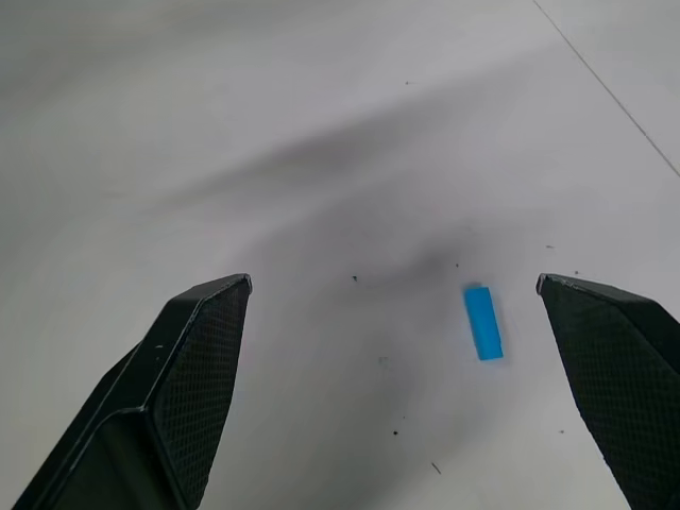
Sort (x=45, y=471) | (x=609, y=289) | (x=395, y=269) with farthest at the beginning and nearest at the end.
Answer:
(x=395, y=269) > (x=609, y=289) > (x=45, y=471)

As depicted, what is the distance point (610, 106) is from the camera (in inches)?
10.61

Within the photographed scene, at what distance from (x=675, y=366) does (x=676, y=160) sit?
0.273 meters

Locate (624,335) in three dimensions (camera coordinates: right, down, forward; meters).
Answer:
(0.050, 0.014, 0.071)

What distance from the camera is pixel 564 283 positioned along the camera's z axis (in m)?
0.093

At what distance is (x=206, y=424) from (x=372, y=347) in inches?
4.45

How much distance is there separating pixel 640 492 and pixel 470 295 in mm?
127

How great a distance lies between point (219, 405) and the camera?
0.080 m

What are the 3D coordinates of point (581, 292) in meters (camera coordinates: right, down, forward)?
(0.050, 0.008, 0.085)

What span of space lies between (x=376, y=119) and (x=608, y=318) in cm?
18.0

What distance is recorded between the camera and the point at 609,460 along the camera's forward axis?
0.075 metres

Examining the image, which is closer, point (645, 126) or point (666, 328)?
point (666, 328)

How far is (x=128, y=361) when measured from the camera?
0.064 m

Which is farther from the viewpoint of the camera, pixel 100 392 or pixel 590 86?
pixel 590 86

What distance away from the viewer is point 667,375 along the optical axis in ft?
0.203

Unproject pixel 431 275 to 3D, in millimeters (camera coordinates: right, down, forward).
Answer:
(47, 10, 202)

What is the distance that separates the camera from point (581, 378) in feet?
0.278

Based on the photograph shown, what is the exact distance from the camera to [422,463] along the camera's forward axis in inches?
6.27

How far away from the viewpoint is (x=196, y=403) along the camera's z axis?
6.9cm

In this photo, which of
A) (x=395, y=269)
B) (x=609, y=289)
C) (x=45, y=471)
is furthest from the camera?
(x=395, y=269)

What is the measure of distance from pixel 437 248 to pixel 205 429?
0.158 metres

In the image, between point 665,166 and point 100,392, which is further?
point 665,166

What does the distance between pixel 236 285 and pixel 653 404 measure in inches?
3.06
